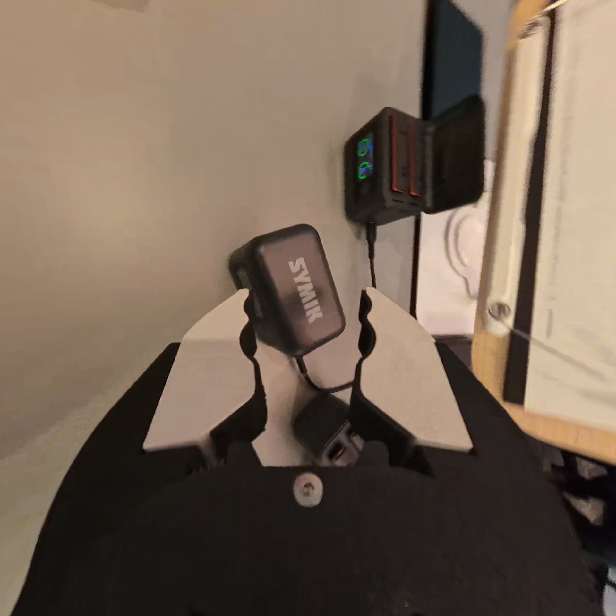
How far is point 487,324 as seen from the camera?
17.7cm

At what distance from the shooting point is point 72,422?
15.0cm

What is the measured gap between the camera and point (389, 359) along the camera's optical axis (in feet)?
0.276

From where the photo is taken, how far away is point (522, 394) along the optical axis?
169 millimetres

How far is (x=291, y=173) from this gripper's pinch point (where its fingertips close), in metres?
0.121

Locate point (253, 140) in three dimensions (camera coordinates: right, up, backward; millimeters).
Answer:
(-41, 126, -194)

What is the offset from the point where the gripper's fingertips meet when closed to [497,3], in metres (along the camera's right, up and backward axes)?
(0.250, 0.394, -0.197)

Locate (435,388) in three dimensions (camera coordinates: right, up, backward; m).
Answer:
(0.037, -0.023, -0.074)

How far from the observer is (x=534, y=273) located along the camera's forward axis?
170 mm

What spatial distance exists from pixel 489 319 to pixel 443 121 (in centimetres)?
15.9

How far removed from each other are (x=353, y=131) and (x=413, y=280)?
16.0 cm

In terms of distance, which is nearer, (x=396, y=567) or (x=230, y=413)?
(x=396, y=567)

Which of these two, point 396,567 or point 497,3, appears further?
point 497,3

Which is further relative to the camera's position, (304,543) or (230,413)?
(230,413)

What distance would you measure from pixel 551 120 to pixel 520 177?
0.160 ft

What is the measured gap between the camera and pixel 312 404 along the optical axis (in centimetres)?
22.2

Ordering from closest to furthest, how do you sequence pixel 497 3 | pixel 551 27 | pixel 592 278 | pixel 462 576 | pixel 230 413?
1. pixel 462 576
2. pixel 230 413
3. pixel 592 278
4. pixel 551 27
5. pixel 497 3

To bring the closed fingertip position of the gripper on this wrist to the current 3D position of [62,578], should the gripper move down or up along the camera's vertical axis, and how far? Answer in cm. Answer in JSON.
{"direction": "down", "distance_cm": 5.3}

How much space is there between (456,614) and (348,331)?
0.209 m

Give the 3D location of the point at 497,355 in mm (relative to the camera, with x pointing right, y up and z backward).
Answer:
(133, -34, -181)

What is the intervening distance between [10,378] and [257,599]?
0.180 meters

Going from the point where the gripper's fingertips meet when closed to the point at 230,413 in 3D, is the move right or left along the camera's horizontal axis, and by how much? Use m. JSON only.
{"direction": "left", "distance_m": 0.020}

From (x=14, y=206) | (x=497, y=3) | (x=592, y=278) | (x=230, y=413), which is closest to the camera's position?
(x=230, y=413)

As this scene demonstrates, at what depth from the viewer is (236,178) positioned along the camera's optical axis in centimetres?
19.0

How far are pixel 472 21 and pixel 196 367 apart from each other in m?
0.498

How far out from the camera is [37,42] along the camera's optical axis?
13.7 centimetres

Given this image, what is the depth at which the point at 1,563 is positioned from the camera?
0.139 metres
